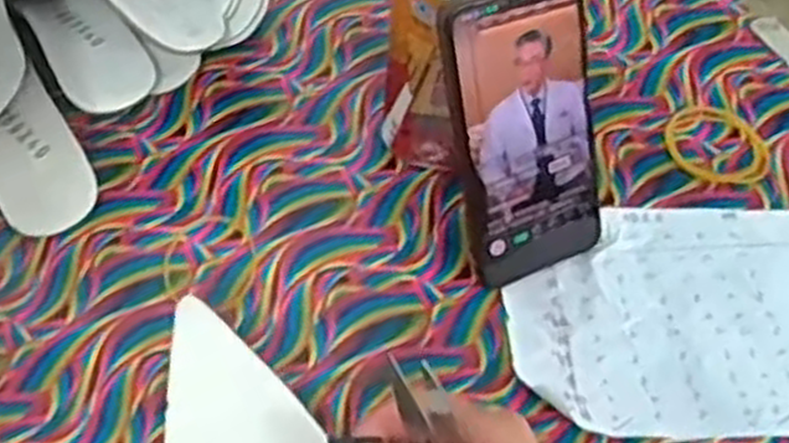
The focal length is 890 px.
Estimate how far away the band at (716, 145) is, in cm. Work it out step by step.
Edge pixels: (663, 146), (770, 146)
Real span: about 6.4 cm
Span in the image = 770 - 663 = 107 px
Depth = focal length * real span / span in the image = 890 * 6.4 / 107 = 53.2 cm
